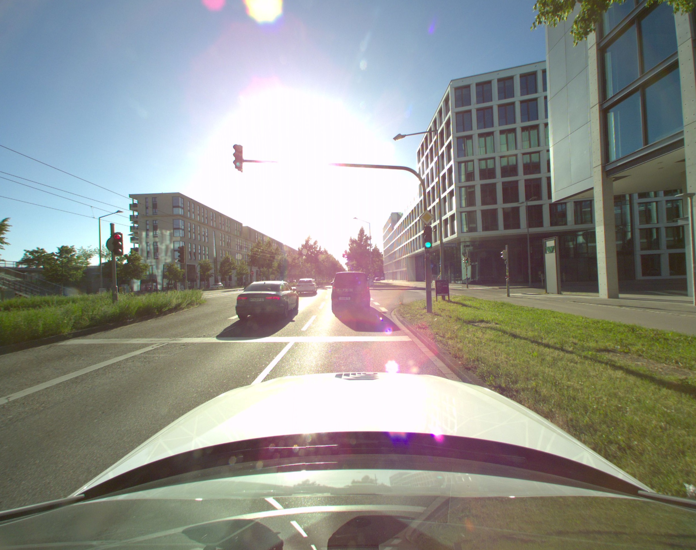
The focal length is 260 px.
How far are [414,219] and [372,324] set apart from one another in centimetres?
5446

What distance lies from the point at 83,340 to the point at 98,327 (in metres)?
1.02

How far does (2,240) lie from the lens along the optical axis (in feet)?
71.0

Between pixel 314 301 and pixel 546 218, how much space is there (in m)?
32.9

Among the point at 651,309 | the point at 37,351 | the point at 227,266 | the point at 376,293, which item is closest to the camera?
the point at 37,351

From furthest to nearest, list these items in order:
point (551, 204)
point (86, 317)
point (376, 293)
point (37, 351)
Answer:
1. point (551, 204)
2. point (376, 293)
3. point (86, 317)
4. point (37, 351)

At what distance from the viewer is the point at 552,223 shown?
3279cm

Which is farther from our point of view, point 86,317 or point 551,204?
point 551,204

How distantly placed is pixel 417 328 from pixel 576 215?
37040 millimetres

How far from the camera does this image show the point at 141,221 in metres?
67.7

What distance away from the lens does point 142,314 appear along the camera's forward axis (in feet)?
32.6

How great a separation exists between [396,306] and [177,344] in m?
8.78

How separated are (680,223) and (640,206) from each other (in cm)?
3151

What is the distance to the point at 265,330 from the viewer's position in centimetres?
766

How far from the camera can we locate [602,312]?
395 inches

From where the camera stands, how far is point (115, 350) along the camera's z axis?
5.82m

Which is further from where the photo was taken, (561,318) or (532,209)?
(532,209)

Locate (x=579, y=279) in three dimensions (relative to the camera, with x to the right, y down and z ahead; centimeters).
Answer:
(3134, 84, 3606)

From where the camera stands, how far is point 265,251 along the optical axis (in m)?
63.2

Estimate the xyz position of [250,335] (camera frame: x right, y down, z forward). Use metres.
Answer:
(-2.71, 1.63, 6.90)

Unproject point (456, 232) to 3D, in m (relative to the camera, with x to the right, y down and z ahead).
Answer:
(14.13, -5.43, 35.52)

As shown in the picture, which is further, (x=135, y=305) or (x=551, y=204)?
(x=551, y=204)

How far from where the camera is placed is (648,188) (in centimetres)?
1744
